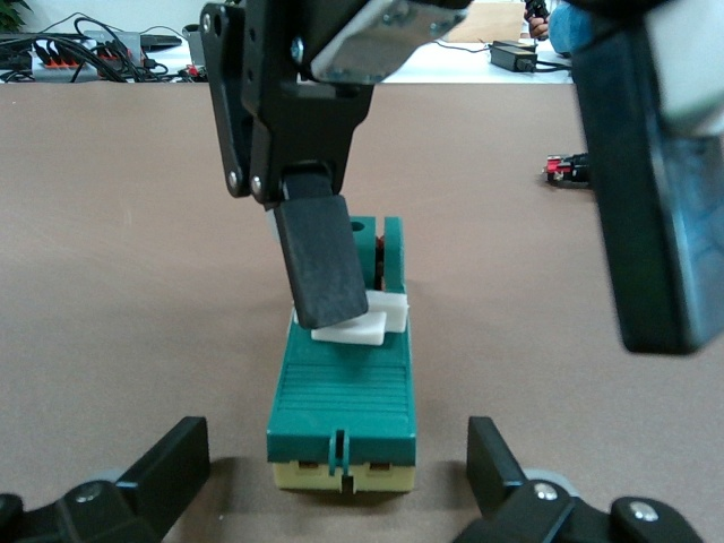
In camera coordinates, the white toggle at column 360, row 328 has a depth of 6 inches.
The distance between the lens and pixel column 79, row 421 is 6 inches.
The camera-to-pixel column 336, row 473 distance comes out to 5 inches.
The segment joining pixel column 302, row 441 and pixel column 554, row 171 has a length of 12 inches.
